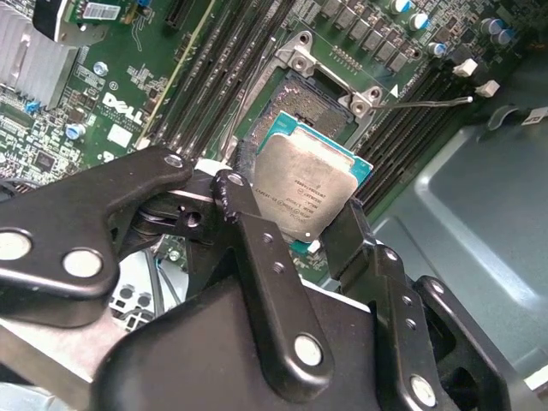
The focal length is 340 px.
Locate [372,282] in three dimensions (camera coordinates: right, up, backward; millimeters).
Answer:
(31, -24, -105)

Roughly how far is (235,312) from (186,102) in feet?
0.57

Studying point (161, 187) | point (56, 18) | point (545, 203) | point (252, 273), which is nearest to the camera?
point (252, 273)

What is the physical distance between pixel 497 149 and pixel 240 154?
15.8cm

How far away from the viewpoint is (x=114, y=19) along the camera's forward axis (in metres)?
0.17

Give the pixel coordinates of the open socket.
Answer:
[321,90]

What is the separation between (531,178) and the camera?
0.552ft

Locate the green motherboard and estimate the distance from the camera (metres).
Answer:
(95, 112), 0.218 metres

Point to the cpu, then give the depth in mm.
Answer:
(304,193), 141 mm

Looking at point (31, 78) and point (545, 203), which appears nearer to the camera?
point (545, 203)

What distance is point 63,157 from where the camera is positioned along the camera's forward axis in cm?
23.1

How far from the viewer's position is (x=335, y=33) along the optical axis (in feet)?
0.66

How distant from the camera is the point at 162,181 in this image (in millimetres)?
93

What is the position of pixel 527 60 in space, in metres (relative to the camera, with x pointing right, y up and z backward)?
(0.157, 0.088, -0.207)

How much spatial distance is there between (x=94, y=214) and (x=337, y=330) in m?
0.06

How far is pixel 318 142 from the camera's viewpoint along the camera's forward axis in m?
0.13

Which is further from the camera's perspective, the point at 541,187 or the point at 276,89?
the point at 276,89

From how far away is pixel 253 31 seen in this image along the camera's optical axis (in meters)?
0.20

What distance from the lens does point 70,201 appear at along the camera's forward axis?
0.07 meters

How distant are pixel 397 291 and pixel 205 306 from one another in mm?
58
